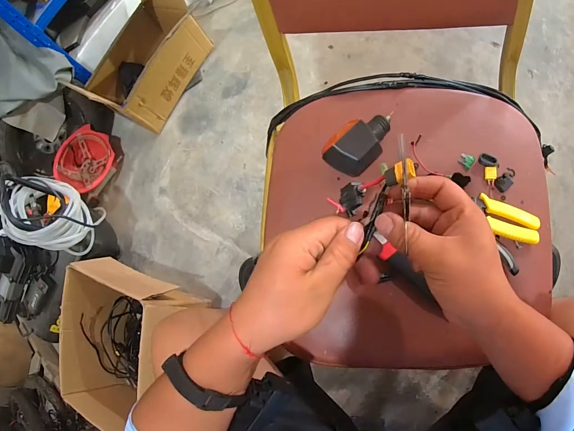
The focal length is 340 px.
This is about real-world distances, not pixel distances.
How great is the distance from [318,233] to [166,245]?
0.875m

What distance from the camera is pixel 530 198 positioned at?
1.161ft

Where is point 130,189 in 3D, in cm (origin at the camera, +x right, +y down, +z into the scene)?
(-57.0, -8.3, 113.4)

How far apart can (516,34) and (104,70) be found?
1299 mm

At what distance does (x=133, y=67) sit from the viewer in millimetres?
1155

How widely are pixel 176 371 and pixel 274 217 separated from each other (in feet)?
0.800

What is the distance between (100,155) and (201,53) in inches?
21.21

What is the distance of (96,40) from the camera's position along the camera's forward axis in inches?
39.28

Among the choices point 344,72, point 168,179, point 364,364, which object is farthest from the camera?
point 168,179

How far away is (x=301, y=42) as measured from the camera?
3.378 ft

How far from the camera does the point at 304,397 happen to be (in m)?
0.419

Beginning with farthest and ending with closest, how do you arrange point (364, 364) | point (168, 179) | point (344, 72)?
1. point (168, 179)
2. point (344, 72)
3. point (364, 364)

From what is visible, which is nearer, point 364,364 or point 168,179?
point 364,364

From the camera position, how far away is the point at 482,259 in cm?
22.2

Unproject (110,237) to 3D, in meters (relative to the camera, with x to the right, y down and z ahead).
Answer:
(-0.558, 0.076, 0.963)

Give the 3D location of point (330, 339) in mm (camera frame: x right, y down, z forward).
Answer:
(49, 154, 399)

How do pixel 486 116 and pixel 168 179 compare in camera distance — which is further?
pixel 168 179

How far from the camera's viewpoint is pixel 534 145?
1.210 feet

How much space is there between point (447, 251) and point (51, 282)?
3.452 feet

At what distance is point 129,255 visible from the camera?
3.502ft

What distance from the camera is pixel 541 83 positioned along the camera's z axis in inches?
30.38

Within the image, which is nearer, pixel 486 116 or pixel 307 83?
pixel 486 116

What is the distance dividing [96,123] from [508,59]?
4.295ft
